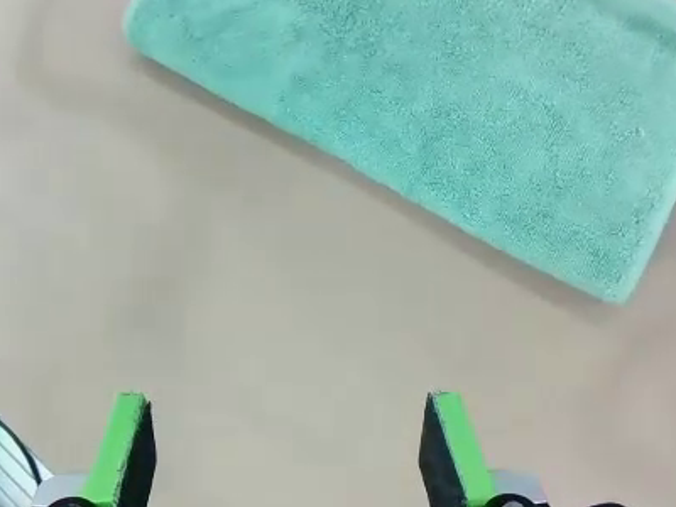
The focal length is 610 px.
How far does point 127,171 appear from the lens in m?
0.392

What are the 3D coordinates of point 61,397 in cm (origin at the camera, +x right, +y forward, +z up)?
(-20.5, 41.8, -10.9)

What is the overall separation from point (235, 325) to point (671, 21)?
0.313 meters

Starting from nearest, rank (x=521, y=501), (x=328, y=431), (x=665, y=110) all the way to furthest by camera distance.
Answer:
(x=521, y=501)
(x=665, y=110)
(x=328, y=431)

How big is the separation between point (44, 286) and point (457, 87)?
32.0 cm

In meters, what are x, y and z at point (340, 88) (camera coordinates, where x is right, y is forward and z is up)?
(0.003, 0.344, 0.094)

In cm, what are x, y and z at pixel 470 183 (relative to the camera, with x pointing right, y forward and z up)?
(7.1, 32.3, 3.7)

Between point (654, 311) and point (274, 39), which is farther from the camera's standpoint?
point (274, 39)

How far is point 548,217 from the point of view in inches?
12.27

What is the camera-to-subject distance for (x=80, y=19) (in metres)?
0.404

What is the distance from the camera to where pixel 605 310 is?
306 mm

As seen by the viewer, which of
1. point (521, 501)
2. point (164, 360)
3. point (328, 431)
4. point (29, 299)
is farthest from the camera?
point (29, 299)

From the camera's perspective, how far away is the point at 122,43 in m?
0.392

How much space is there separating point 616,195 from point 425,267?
0.112 metres

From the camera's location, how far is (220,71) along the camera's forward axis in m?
0.366

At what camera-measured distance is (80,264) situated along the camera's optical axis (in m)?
0.407

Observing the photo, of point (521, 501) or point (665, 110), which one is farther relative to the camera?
point (665, 110)

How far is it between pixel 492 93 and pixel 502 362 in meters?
0.144

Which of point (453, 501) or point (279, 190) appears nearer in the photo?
point (453, 501)

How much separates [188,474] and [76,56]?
1.012 feet

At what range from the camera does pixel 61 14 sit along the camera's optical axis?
40.9 centimetres

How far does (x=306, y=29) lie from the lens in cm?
34.9

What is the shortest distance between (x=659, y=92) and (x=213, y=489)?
36.1 cm
